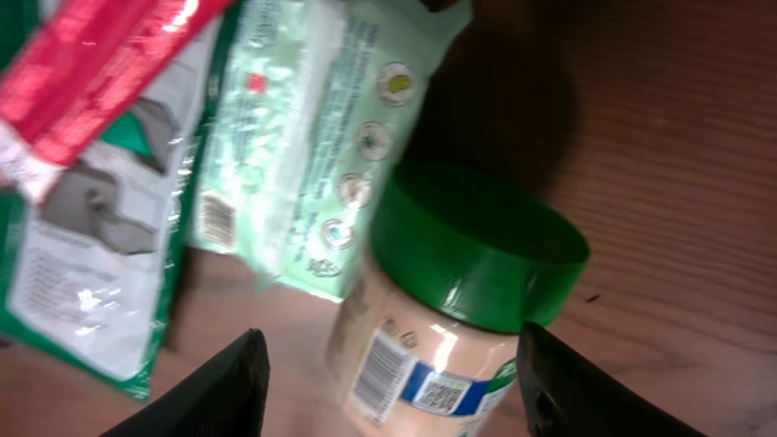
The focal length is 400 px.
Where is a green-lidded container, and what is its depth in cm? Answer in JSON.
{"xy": [481, 253], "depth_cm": 9.8}
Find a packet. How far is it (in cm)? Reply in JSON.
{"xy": [92, 244], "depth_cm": 15.6}
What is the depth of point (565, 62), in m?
0.137
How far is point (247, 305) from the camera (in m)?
0.190
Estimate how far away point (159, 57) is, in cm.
11.5
